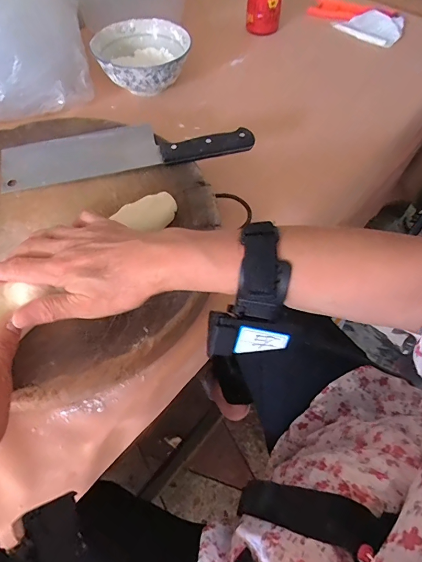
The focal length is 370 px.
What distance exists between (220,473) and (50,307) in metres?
0.82

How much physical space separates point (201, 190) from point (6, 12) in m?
0.35

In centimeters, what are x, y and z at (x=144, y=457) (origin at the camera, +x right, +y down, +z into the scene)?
(-16.8, 44.6, 93.1)

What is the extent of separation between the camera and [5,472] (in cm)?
29.3

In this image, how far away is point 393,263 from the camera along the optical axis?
0.799 feet

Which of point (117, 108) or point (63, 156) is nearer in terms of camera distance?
point (63, 156)

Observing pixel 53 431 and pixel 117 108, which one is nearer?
pixel 53 431

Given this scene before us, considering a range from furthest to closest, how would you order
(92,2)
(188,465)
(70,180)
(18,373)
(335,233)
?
1. (188,465)
2. (92,2)
3. (70,180)
4. (18,373)
5. (335,233)

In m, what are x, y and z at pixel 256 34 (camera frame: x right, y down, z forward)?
(0.089, -0.479, 0.714)

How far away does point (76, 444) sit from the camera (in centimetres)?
30.6

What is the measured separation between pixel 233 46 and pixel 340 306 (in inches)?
28.96

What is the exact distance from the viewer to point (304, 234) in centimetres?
26.8

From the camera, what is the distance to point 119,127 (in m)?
0.47

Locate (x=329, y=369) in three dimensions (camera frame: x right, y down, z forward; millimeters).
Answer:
(161, 120, 498)

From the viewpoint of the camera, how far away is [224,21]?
76.3cm

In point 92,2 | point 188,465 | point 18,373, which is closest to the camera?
point 18,373

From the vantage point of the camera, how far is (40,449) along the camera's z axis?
11.84 inches

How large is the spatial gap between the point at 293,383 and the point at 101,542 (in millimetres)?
293

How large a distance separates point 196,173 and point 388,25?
0.57 m

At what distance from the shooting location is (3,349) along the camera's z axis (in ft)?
0.89

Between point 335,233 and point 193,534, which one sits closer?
point 335,233

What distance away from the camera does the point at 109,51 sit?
57.8cm

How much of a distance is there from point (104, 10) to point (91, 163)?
0.42 m
